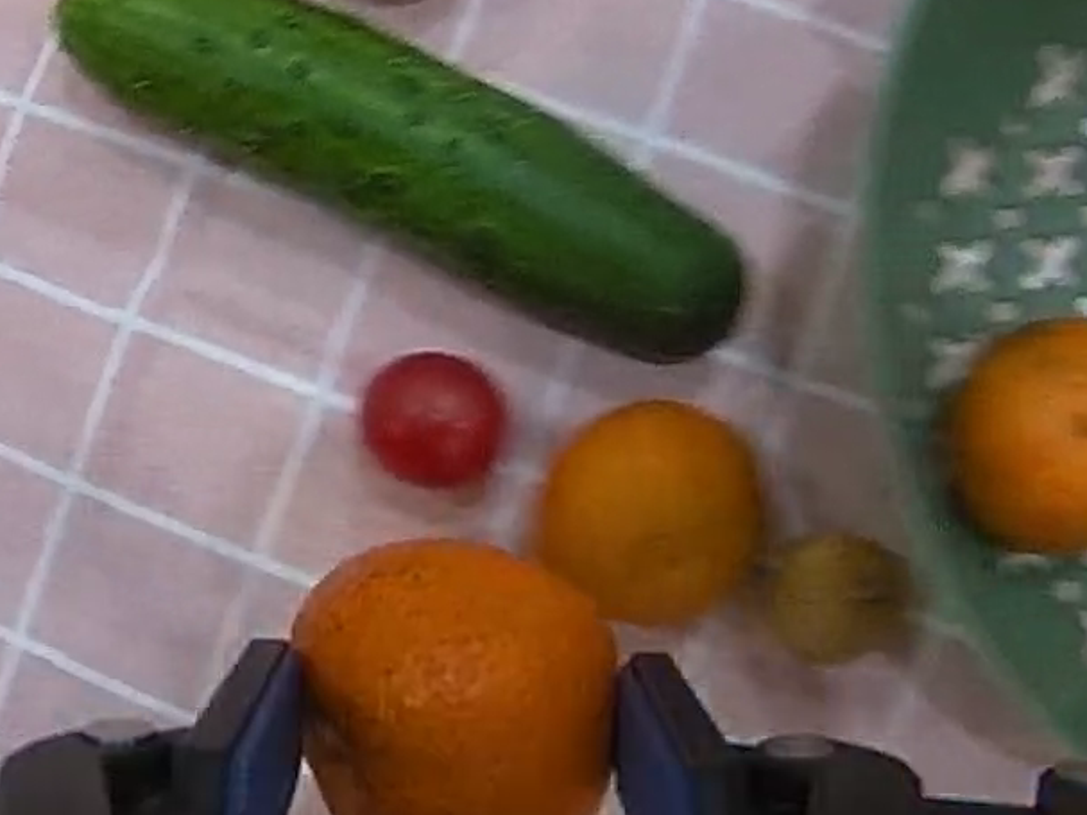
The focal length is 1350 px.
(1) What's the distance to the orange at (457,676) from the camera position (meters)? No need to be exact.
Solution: 0.13 m
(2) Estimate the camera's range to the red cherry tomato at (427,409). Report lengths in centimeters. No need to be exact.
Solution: 26 cm
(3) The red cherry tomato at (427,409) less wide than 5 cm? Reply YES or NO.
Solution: YES
